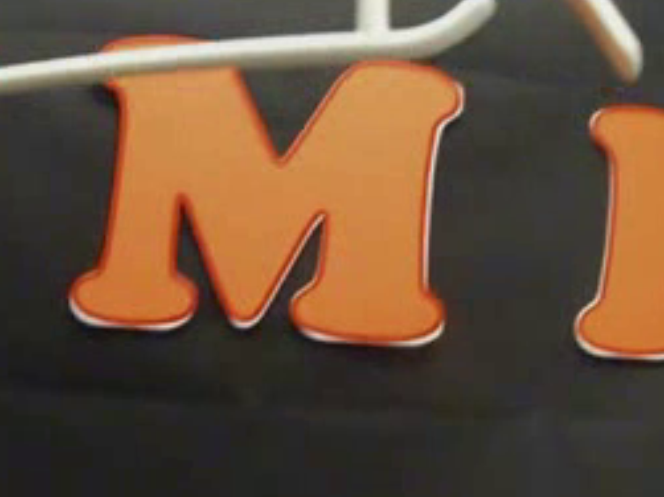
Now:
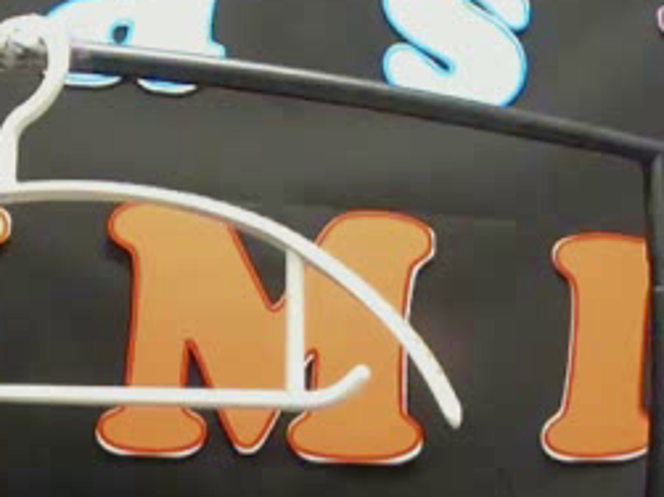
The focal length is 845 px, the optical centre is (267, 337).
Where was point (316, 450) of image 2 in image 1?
[321, 327]
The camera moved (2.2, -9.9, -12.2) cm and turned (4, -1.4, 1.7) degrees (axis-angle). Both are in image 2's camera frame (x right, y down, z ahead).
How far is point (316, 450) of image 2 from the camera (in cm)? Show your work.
In image 1: (321, 327)
Lens distortion: too large to triangulate
Estimated depth ≈ 98.8 cm
